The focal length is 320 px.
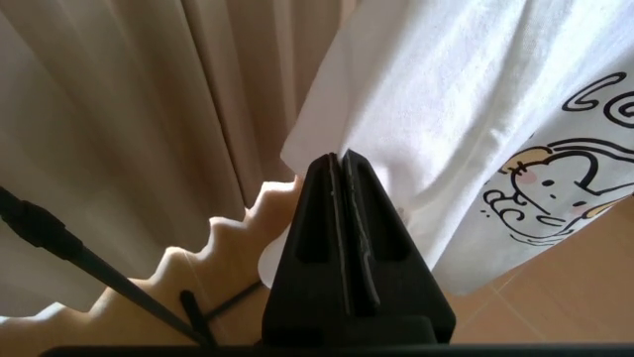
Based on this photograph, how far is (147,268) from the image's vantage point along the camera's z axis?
1.101 m

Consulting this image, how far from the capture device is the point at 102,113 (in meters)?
0.658

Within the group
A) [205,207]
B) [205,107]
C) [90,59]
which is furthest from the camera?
[205,207]

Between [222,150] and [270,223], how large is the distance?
431mm

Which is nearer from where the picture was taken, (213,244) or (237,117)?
(237,117)

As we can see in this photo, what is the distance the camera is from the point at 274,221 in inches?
49.79

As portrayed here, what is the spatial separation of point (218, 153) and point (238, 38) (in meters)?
0.340

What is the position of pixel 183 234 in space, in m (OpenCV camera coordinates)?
(-0.443, 0.198, 1.095)

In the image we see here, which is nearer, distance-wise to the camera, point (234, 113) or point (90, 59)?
point (90, 59)

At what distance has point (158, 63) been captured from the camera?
2.177 feet

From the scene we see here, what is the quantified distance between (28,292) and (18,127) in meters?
0.545

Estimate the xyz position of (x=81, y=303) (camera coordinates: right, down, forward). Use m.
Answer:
(-0.746, 0.411, 1.023)

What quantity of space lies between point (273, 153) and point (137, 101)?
0.469 meters

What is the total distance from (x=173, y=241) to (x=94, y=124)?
53.7 centimetres

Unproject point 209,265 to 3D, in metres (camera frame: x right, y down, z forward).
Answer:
(-0.373, 0.318, 1.152)

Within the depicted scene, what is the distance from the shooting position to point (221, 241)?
120.7 centimetres

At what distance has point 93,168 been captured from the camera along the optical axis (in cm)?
72.9

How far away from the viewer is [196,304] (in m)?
1.054

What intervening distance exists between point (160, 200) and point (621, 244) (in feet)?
5.913

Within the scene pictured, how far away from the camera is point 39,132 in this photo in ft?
2.021

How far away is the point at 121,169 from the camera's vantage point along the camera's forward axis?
2.541 feet

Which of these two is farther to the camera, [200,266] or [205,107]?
[200,266]

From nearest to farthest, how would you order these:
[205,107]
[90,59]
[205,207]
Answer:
[90,59], [205,107], [205,207]
